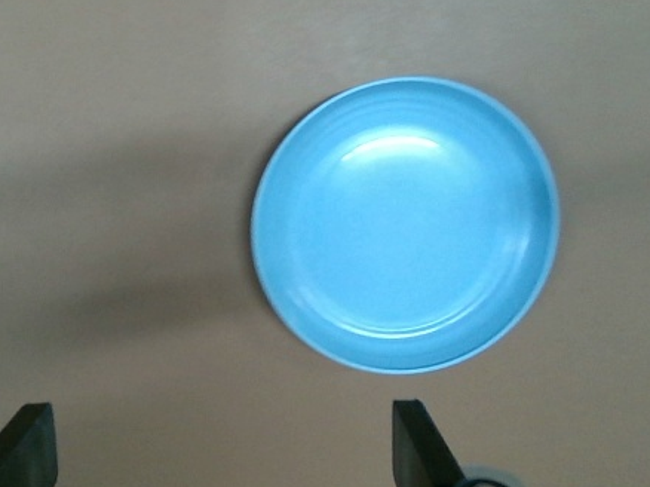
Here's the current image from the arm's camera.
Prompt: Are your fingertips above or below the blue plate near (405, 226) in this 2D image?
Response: below

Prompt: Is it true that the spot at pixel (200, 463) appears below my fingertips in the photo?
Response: yes

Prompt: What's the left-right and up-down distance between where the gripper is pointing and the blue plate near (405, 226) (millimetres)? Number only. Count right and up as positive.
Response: 111, 15

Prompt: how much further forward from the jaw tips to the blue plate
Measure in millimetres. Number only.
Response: 232

